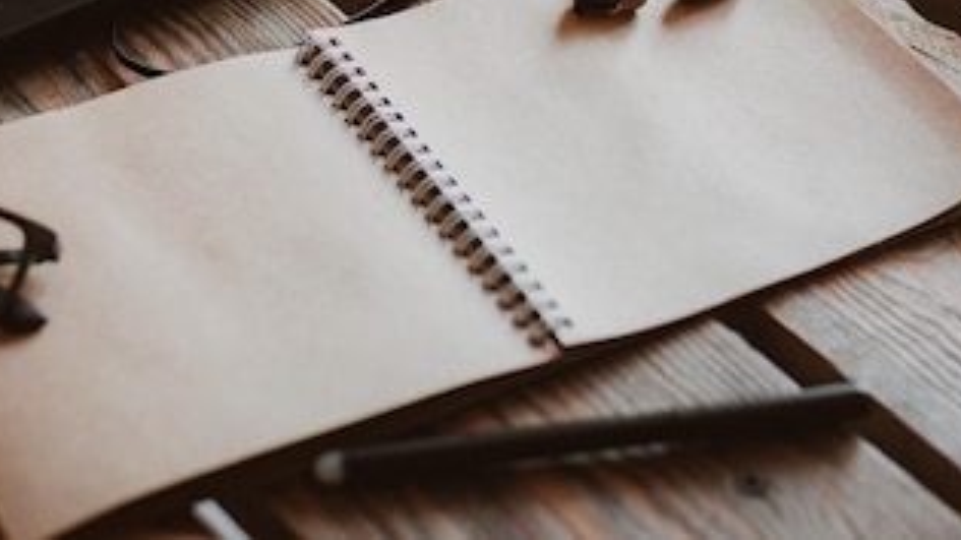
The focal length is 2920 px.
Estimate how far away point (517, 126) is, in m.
0.785
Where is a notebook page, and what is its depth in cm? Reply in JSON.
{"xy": [678, 126], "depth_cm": 78.5}
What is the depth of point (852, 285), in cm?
75.5
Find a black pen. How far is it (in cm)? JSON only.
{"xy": [590, 437], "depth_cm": 71.0}
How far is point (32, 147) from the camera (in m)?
0.773
